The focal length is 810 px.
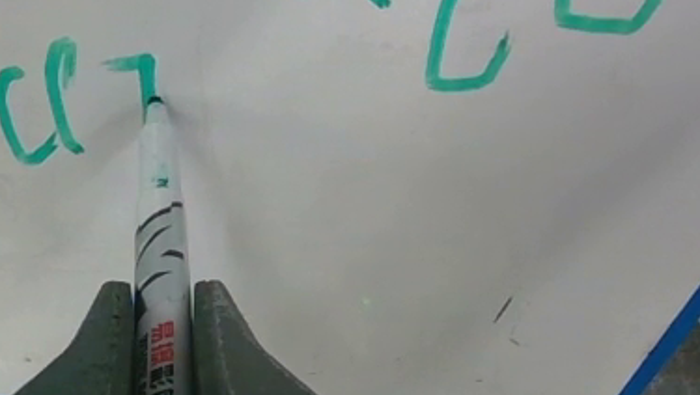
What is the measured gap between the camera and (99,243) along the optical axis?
0.650 feet

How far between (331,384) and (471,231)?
6.9 cm

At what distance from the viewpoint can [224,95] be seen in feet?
0.570

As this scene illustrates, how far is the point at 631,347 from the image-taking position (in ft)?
0.800

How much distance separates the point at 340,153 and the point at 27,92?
72 millimetres

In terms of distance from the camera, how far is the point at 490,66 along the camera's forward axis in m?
0.177

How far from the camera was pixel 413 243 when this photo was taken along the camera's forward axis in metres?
0.209

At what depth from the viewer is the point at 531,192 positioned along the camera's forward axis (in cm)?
20.2

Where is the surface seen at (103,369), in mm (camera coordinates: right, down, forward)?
(-29, 21, 92)

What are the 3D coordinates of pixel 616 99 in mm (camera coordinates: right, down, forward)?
(55, -21, 186)

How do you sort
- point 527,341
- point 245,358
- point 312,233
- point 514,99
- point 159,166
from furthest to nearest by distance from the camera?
point 527,341 > point 312,233 > point 514,99 > point 159,166 > point 245,358

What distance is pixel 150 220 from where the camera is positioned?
0.147m

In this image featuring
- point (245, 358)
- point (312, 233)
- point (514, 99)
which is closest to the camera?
point (245, 358)

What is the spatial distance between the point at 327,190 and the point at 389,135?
2.0 centimetres

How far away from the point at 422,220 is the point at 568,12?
60mm

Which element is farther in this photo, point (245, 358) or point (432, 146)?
point (432, 146)

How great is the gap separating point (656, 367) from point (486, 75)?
0.119m

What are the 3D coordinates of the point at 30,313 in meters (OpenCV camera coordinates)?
(-0.089, 0.033, 0.213)

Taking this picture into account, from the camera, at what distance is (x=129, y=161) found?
0.598ft

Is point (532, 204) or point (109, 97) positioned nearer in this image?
point (109, 97)

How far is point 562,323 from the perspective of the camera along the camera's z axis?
0.235m

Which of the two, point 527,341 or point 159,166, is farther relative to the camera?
point 527,341

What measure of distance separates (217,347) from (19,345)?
0.144 metres
